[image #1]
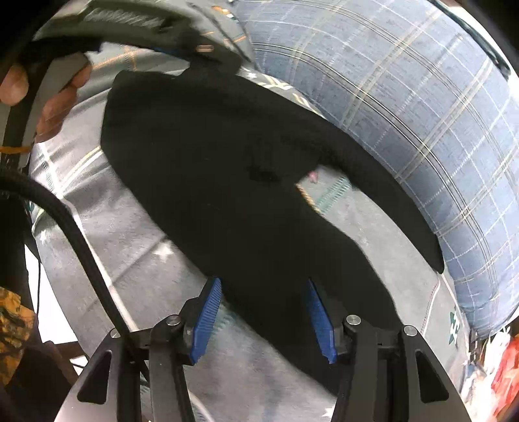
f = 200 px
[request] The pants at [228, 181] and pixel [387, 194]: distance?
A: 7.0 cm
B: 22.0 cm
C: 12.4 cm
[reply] B
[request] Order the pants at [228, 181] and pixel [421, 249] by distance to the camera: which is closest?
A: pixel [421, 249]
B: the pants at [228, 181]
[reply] B
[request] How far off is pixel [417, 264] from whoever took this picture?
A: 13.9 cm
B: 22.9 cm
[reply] B
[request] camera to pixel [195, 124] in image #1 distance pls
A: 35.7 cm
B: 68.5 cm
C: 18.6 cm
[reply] C
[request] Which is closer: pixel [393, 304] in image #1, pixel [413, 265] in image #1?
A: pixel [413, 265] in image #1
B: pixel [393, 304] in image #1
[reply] B
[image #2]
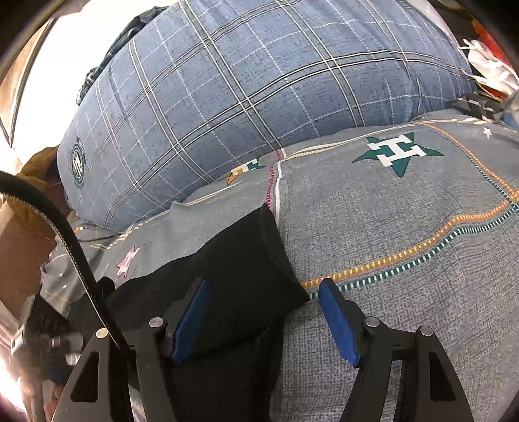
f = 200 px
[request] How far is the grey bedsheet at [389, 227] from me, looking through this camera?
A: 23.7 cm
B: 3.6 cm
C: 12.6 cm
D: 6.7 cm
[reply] C
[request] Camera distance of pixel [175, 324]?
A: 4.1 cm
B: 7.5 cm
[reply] B
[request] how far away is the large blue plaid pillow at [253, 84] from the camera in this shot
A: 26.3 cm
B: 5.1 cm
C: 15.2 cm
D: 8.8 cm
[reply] A
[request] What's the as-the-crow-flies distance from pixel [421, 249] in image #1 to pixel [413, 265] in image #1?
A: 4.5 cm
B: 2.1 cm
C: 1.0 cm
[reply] A
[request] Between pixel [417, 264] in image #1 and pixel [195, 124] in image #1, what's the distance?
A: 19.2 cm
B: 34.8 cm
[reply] B
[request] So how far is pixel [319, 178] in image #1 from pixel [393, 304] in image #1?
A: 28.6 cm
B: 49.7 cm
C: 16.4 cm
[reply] C
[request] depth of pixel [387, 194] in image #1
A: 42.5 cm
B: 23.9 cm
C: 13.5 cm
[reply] B
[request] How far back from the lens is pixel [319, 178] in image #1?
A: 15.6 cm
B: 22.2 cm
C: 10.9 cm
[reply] B
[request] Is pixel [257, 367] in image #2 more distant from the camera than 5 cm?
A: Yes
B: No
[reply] A
